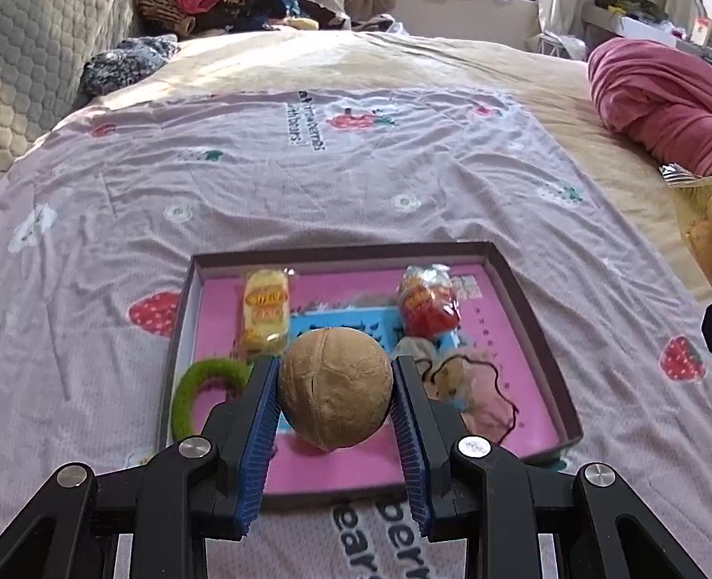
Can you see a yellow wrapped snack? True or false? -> true
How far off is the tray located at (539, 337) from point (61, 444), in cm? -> around 40.9 centimeters
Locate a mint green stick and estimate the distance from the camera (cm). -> mint green stick not visible
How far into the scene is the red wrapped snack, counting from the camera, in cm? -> around 33.2 centimeters
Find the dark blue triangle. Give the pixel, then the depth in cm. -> dark blue triangle not visible
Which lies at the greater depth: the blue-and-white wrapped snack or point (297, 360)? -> no blue-and-white wrapped snack in view
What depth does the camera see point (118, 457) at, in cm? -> around 26.3 centimeters
